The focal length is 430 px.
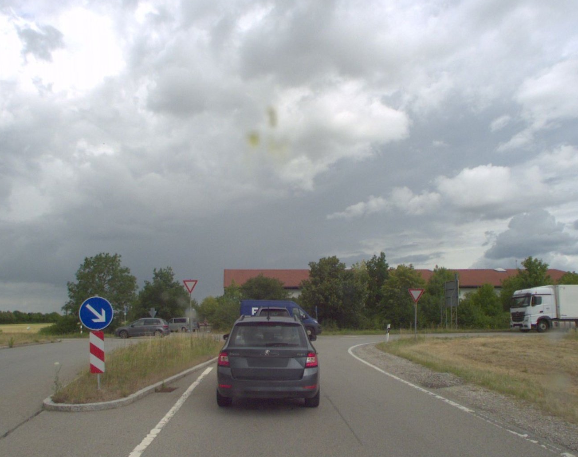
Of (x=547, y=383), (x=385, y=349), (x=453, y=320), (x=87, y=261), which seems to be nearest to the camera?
(x=547, y=383)

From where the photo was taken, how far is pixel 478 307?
156ft

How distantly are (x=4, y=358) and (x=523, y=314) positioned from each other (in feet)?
125

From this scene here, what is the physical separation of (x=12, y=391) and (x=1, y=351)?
11531 mm

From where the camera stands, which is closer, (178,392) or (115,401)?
(115,401)

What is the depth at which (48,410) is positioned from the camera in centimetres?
616

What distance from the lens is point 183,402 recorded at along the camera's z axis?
6.68m

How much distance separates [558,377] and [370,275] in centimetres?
4464

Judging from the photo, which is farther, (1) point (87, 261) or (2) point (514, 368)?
(1) point (87, 261)

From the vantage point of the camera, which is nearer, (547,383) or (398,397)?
(398,397)

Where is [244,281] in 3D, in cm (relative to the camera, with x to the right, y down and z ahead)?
(-695, 798, 6539)

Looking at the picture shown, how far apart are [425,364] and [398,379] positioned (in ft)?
11.4

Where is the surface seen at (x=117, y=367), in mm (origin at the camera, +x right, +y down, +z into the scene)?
(-4051, 3200, 9522)

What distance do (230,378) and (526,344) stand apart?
18306 mm

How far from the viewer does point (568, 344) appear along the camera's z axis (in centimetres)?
2020

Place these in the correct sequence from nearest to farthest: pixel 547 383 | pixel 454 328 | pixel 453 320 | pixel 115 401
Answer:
1. pixel 115 401
2. pixel 547 383
3. pixel 454 328
4. pixel 453 320

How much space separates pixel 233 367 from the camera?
19.6ft

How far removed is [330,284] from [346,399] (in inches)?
1517

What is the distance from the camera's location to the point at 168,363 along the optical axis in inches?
406

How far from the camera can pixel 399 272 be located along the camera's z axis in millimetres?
48866

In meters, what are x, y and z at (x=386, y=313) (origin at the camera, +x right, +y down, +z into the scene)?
(10.67, 9.39, 47.68)

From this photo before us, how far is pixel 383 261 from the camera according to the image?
185 ft

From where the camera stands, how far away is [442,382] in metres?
9.75
